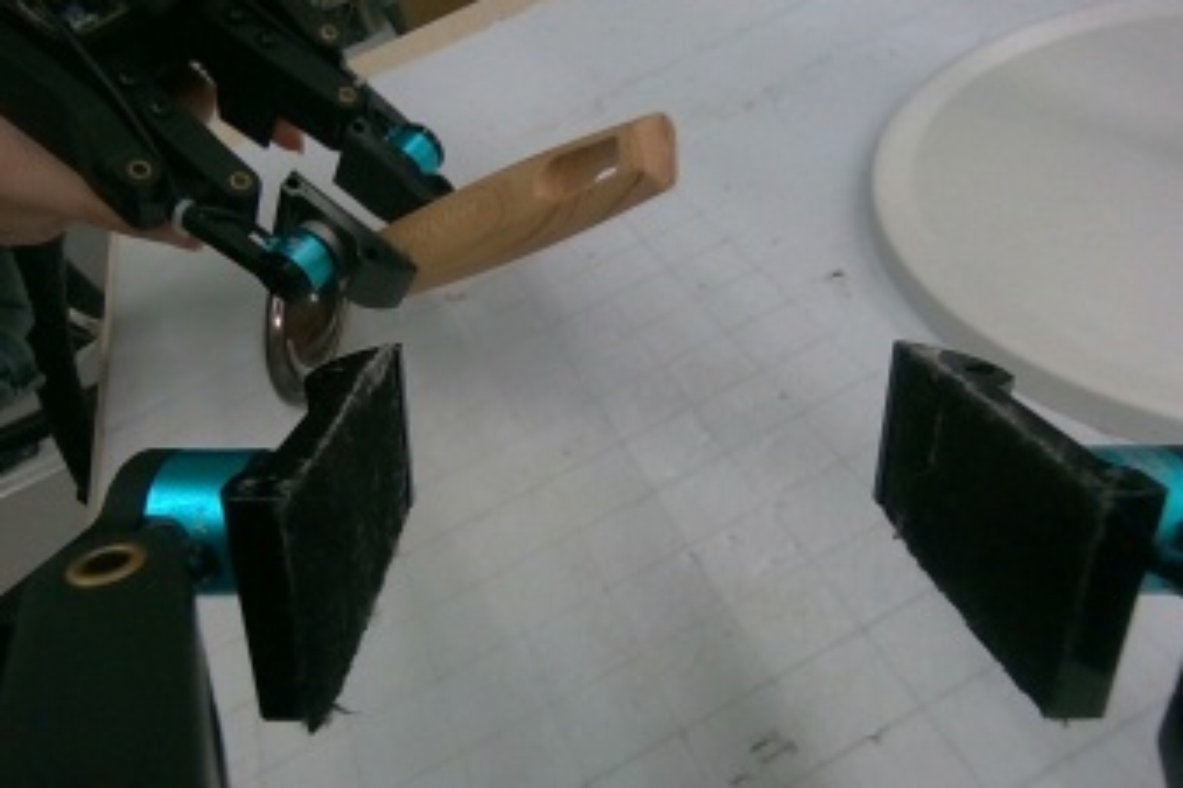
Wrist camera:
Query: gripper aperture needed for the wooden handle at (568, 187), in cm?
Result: 2.0 centimeters
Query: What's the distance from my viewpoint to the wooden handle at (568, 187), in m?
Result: 0.173 meters
